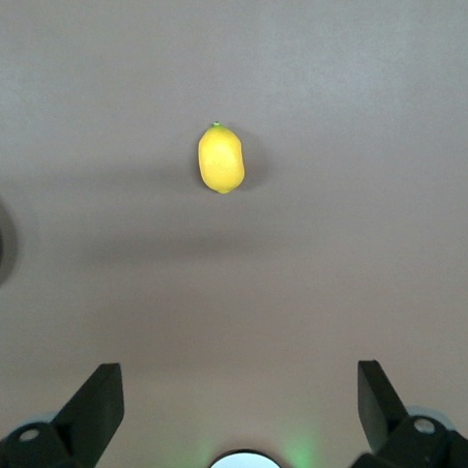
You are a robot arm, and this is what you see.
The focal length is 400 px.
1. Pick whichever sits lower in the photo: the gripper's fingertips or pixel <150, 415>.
pixel <150, 415>
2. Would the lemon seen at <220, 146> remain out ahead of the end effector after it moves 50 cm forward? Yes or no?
no
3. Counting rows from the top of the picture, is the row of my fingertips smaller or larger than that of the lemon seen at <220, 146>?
larger
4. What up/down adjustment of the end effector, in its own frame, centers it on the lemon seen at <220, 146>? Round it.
up: 11 cm
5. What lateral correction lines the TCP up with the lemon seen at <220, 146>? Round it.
left: 5 cm
